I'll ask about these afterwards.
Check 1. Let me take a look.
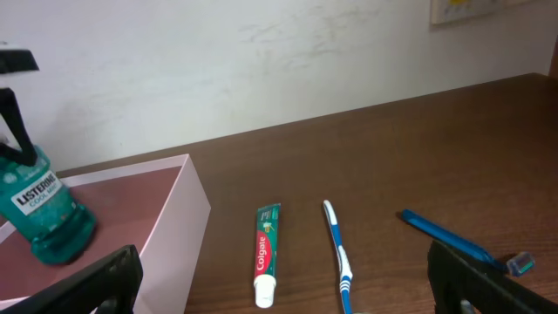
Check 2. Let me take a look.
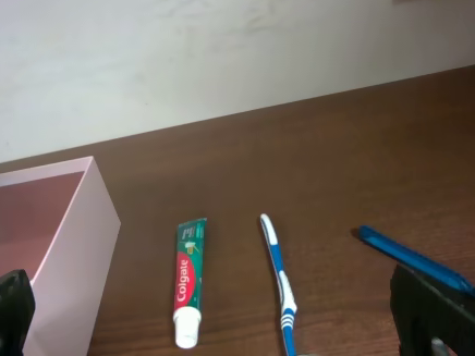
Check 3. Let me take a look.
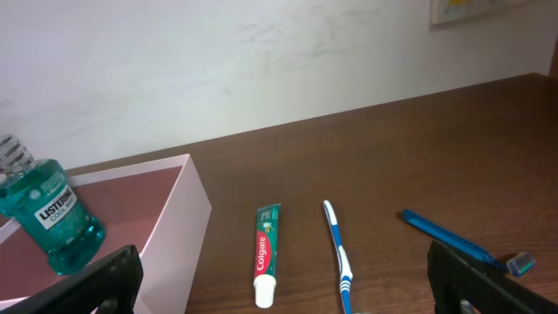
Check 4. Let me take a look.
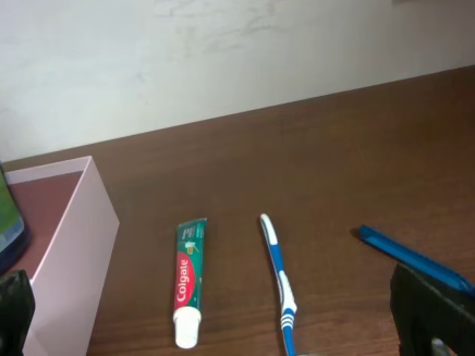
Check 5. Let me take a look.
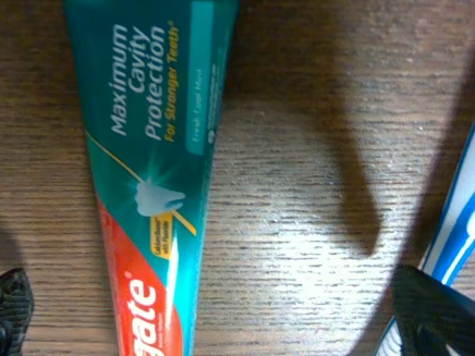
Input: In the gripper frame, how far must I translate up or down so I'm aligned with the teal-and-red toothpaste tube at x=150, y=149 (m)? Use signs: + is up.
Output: +0.044
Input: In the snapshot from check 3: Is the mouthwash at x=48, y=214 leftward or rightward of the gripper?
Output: left
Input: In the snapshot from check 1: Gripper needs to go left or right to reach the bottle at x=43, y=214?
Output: left
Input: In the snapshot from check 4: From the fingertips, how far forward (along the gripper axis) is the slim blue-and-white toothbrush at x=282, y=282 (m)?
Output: 0.142
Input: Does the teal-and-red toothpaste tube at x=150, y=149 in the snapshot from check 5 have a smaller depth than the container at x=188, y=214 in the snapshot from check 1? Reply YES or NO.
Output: YES
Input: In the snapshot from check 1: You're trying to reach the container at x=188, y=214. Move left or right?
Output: left
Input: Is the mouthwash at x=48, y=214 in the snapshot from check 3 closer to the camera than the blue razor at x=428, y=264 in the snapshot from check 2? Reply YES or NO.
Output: NO
